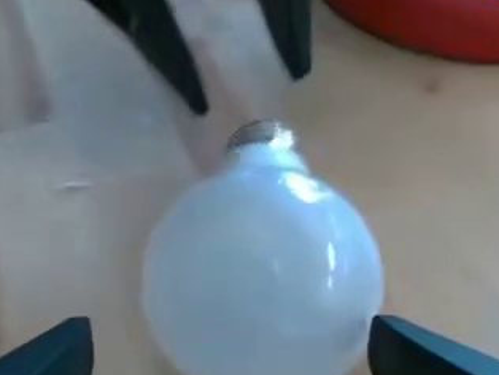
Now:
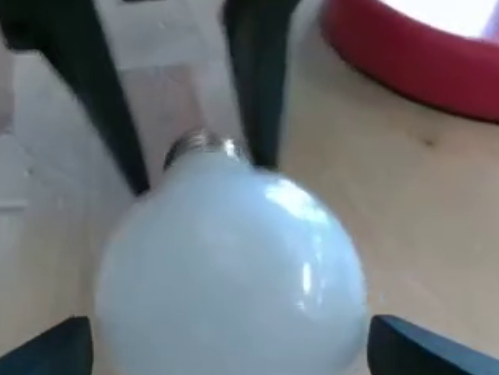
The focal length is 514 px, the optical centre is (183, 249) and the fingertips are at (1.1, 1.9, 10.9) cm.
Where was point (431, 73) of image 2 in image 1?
[420, 24]
